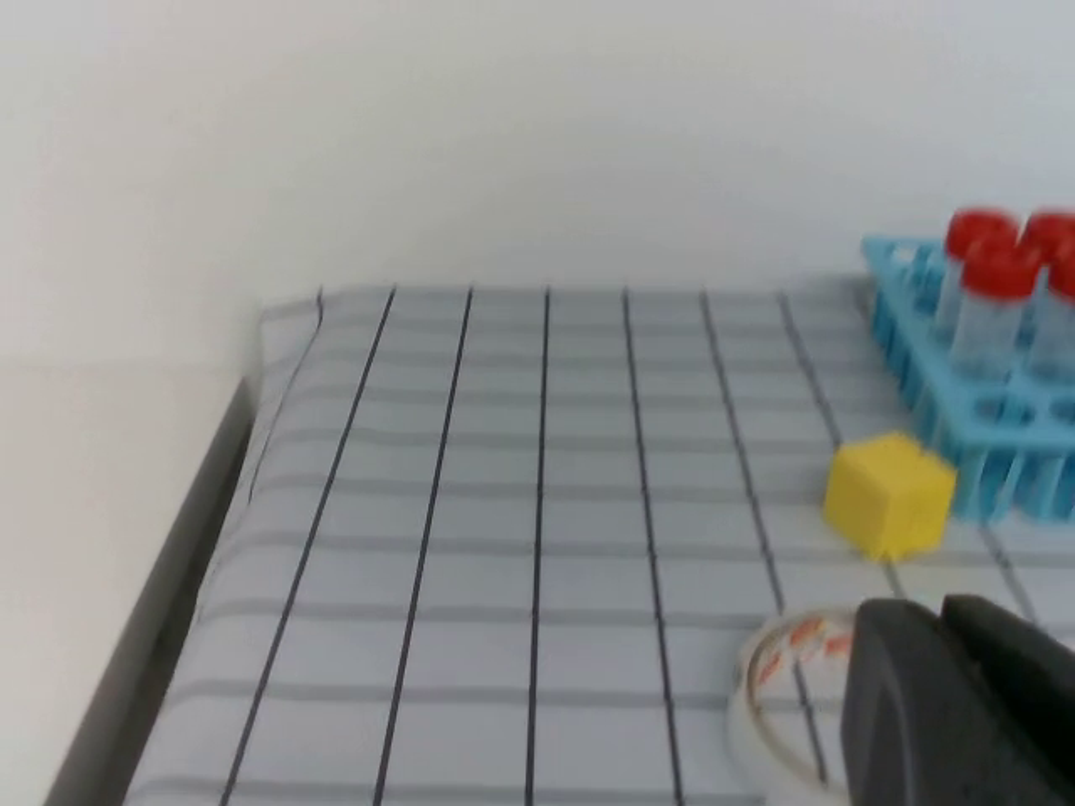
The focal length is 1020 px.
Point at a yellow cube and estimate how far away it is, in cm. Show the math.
Pixel: (891, 491)
Endpoints: (872, 559), (904, 435)
Span in pixels = √((904 − 872)² + (559 − 435)²) = 128 px
True span ≈ 5.6 cm
Distance = focal length × true span / span in pixels = 1020 × 5.6 / 128 = 44.6 cm
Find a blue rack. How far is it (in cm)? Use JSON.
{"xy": [1005, 432], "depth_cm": 42.3}
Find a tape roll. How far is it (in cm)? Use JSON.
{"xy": [815, 637], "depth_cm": 37.9}
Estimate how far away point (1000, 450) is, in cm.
43.1
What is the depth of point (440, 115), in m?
0.600
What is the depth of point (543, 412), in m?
0.537
